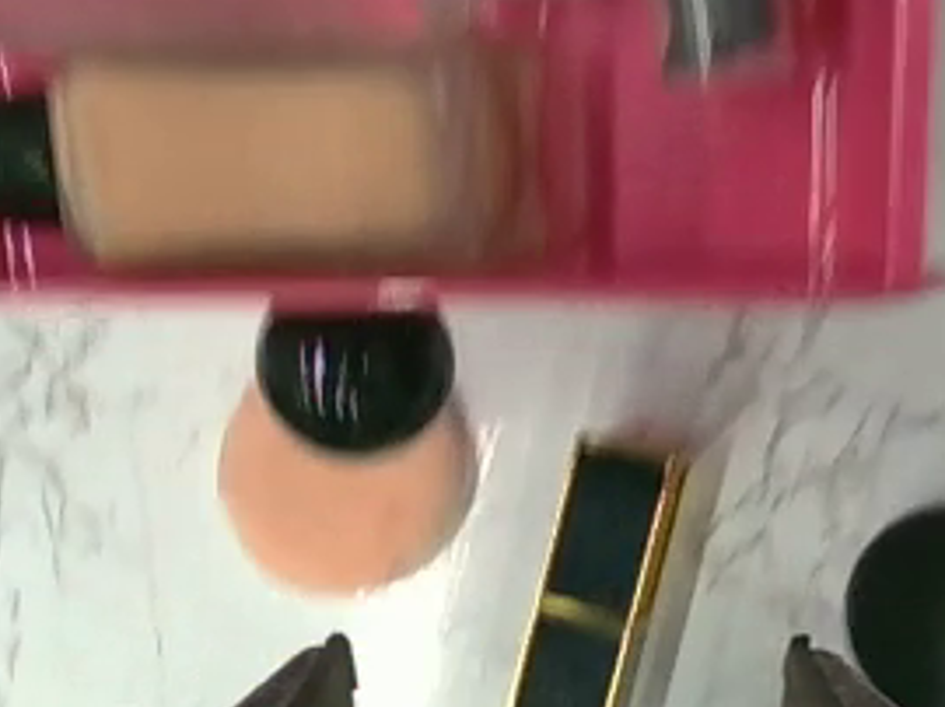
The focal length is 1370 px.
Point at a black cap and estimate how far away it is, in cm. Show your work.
Location: (355, 383)
Endpoints: (260, 386), (453, 381)
Span in pixels = sqrt((453 - 260)^2 + (386 - 381)^2) = 193 px
True span ≈ 2.9 cm
Distance from the camera = focal length * true span / span in pixels = 1370 * 2.9 / 193 = 20.6 cm
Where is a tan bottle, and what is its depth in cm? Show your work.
Location: (323, 155)
Endpoints: (217, 64), (223, 263)
Span in pixels = sqrt((223 - 217)^2 + (263 - 64)^2) = 199 px
True span ≈ 2.8 cm
Distance from the camera = focal length * true span / span in pixels = 1370 * 2.8 / 199 = 19.3 cm
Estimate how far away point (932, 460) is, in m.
0.298
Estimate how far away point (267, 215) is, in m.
0.198
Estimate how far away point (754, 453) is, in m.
0.307
